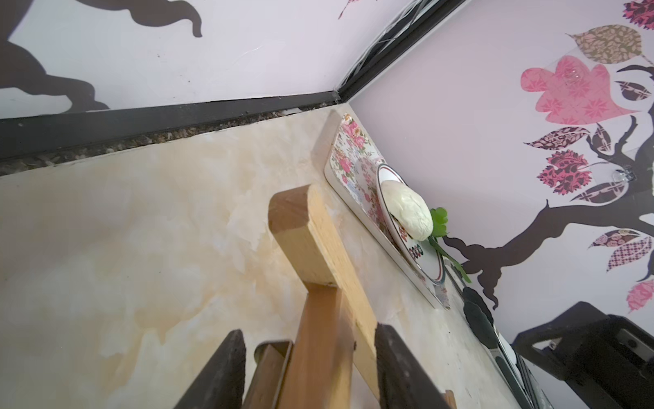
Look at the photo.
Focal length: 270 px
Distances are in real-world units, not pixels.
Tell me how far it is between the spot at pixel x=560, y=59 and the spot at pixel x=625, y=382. 543 mm.
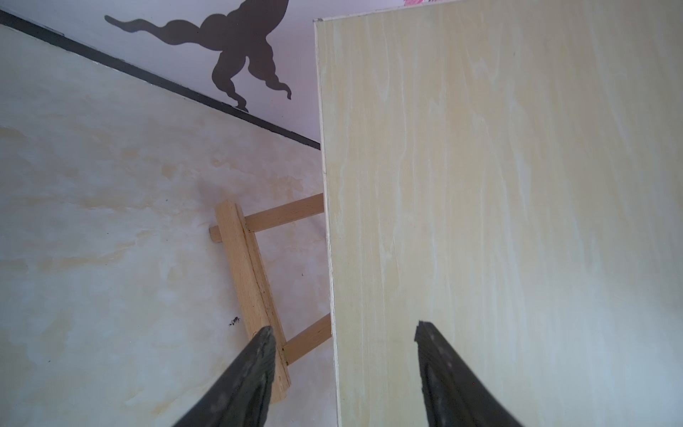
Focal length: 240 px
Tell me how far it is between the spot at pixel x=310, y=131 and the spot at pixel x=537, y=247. 493 mm.
